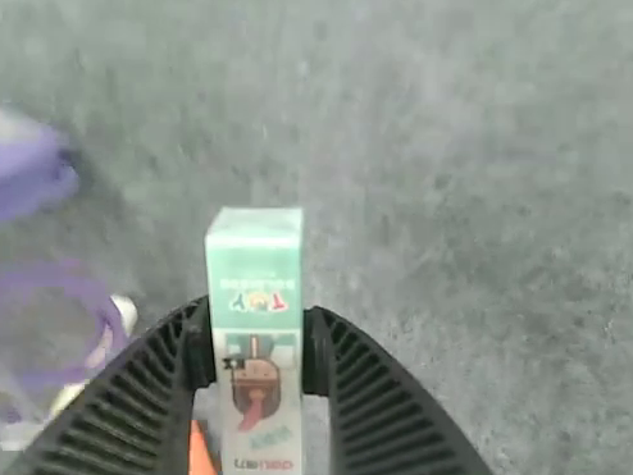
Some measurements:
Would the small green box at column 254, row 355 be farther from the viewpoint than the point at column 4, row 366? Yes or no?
no

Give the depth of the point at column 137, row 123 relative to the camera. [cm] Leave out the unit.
24.9

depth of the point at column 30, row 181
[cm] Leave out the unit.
22.3

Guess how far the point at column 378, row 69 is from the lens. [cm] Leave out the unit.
26.5

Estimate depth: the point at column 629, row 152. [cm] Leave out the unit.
27.3

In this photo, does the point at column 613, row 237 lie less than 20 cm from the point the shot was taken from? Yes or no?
no

